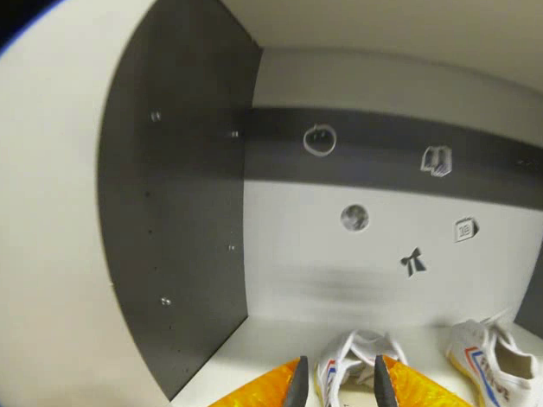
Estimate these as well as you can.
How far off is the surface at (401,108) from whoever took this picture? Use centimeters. about 32.3 cm
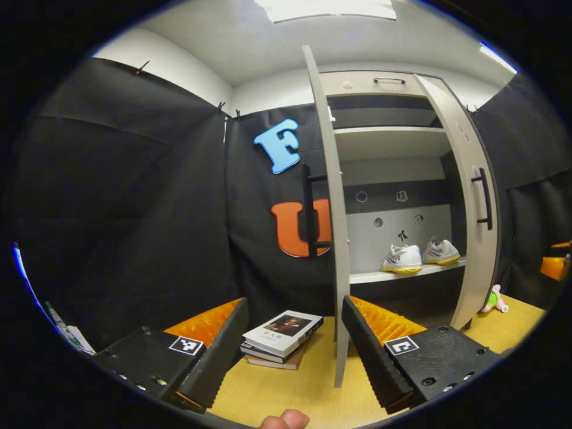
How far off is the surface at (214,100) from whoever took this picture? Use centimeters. about 132.2 cm
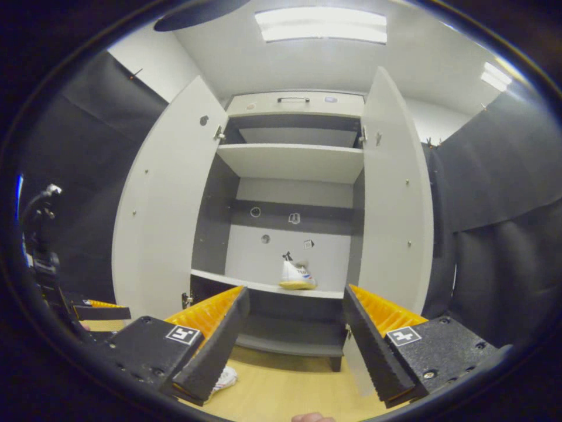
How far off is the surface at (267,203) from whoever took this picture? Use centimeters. about 77.3 cm
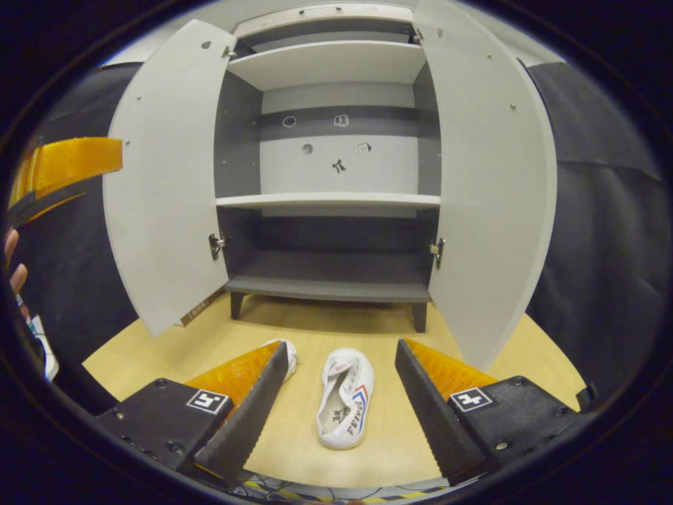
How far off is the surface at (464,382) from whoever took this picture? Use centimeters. about 7.8 cm
